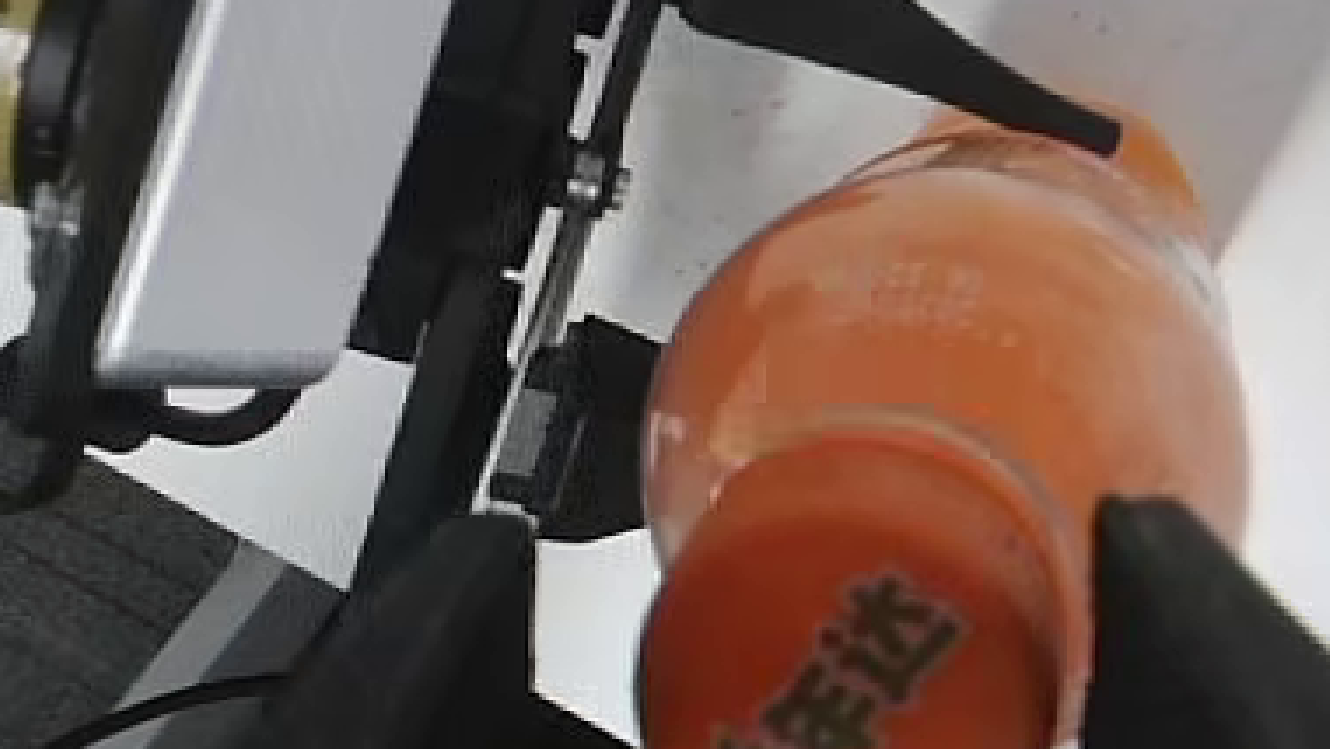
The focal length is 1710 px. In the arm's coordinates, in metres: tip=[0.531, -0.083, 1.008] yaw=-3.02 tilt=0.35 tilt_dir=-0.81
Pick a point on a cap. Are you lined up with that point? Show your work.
Cap: at (855, 715)
Spot straight below the gripper: (815, 643)
Gap right in the picture ~ 0.005 m
Gap up in the picture ~ -0.001 m
Picture right, in the arm's axes = (cos(yaw), sin(yaw)) = (cos(-3.02), sin(-3.02)) = (-0.993, -0.121)
Picture up, in the arm's axes = (-sin(yaw), cos(yaw)) = (0.121, -0.993)
Move = gap right * picture right + gap up * picture up = 0.005 * (-0.993, -0.121) + (-0.001) * (0.121, -0.993) = (-0.005, 0.000) m
New position = tip + move = (0.531, -0.083) + (-0.005, 0.000) = (0.526, -0.083) m
Length of the move = sqrt((-0.005)**2 + 0.000**2) = 0.005 m
Lined up (within 0.02 m)? 0.005 < 0.02, so yes
